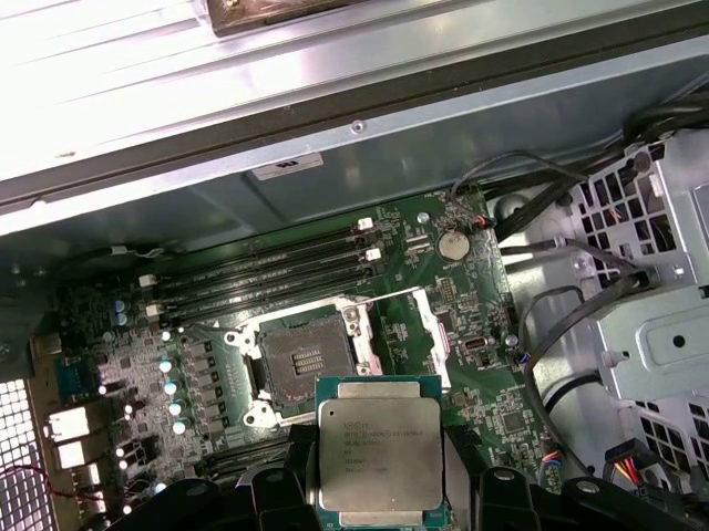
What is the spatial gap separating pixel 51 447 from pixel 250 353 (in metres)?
0.130

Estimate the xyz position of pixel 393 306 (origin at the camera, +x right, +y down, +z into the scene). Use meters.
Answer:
(0.026, 0.024, 0.294)

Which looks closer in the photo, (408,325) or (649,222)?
(649,222)

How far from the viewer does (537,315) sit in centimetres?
30.2

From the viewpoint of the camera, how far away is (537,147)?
256 mm

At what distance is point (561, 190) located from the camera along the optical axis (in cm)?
30.1

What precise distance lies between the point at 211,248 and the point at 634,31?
255 mm

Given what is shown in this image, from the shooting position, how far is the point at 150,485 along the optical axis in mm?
288

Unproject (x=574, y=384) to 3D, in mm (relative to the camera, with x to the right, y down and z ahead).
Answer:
(148, 76, 292)

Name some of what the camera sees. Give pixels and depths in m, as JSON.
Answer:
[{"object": "cpu", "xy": [379, 454], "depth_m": 0.148}]

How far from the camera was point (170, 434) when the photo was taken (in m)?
0.292

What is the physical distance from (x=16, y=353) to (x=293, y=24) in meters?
0.287

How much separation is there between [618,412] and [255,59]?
36.3 centimetres

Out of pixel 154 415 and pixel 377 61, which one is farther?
pixel 377 61

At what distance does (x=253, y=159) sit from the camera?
0.496ft

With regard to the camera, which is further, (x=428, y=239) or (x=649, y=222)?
(x=428, y=239)

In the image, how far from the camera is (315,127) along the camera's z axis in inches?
5.98

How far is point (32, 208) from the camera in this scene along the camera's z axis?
0.497 ft
